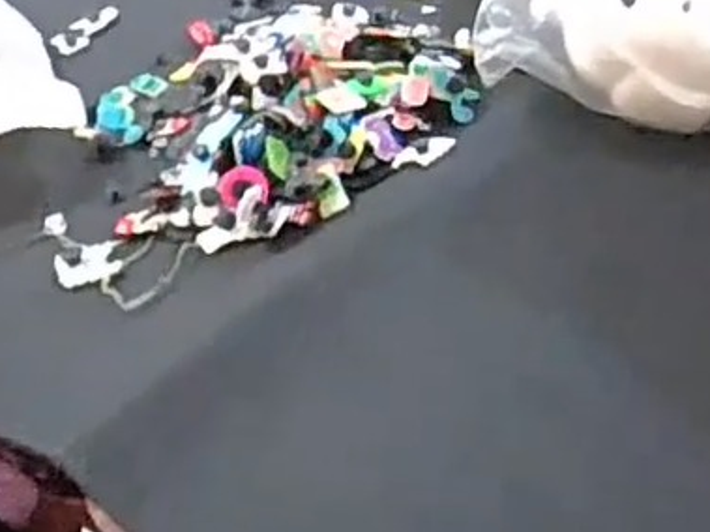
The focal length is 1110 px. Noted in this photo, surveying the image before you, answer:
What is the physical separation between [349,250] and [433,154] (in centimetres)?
10.1

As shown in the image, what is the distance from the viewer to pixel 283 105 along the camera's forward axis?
2.263ft

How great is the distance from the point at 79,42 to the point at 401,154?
1.010 ft

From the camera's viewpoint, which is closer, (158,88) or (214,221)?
(214,221)

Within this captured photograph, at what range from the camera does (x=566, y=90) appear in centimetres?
66.1

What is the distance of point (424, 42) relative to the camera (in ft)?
2.491

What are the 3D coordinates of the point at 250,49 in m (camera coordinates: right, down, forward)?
(-0.070, -0.144, 0.745)

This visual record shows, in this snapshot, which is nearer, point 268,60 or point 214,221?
point 214,221

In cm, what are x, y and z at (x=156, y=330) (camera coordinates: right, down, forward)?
(-9.8, 3.1, 58.3)

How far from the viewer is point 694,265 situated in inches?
26.04

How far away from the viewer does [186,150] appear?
27.07 inches

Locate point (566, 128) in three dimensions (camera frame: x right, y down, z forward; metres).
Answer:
(0.132, -0.086, 0.683)

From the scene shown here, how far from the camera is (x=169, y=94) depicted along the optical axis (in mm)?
747

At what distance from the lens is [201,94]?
733mm

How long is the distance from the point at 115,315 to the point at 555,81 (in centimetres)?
28.5

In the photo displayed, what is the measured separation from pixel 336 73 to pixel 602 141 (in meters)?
0.174

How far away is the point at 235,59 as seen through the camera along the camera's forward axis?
74.4cm

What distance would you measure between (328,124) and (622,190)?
186 mm

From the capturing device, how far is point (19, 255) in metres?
0.637

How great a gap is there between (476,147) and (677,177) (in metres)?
0.126
